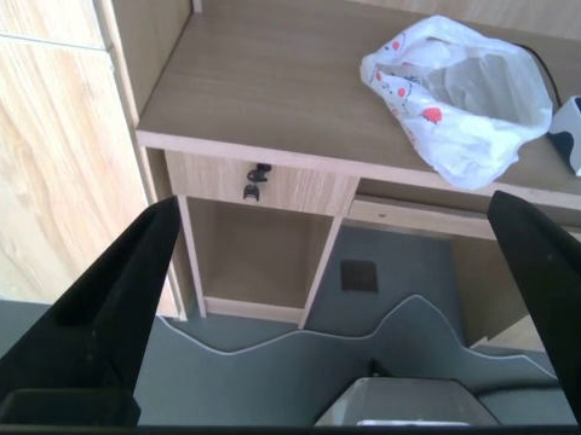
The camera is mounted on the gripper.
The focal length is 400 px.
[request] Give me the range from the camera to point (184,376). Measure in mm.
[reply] approximately 1006 mm
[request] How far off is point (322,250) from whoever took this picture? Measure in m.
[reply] approximately 0.79 m
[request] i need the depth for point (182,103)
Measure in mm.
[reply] approximately 571 mm
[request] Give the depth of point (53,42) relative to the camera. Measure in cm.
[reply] approximately 44 cm
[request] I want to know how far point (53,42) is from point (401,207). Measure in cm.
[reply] approximately 51 cm
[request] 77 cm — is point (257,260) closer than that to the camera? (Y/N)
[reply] N
